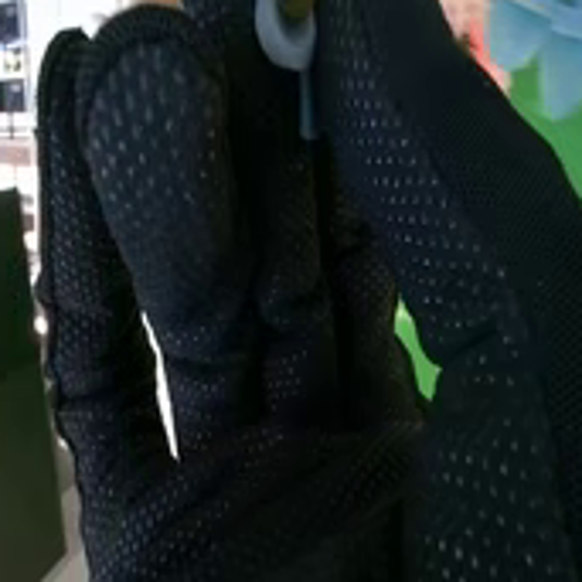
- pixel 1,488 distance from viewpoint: 57.7 cm
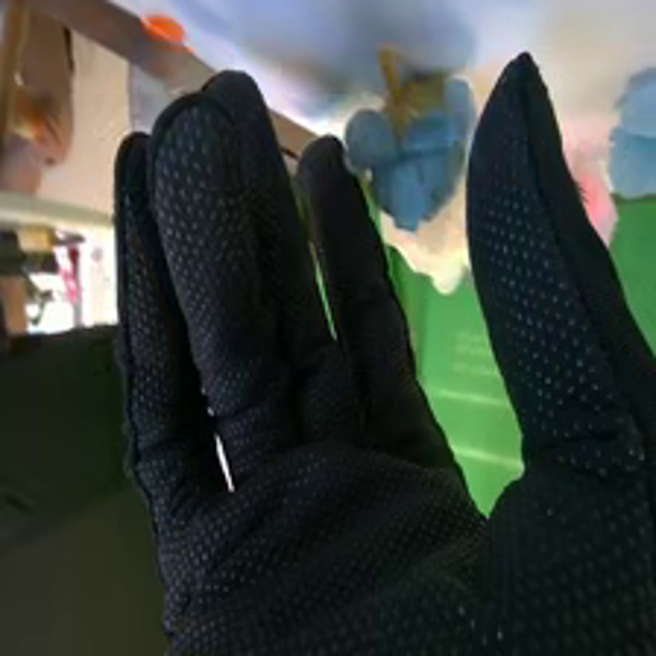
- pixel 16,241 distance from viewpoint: 37.9 cm
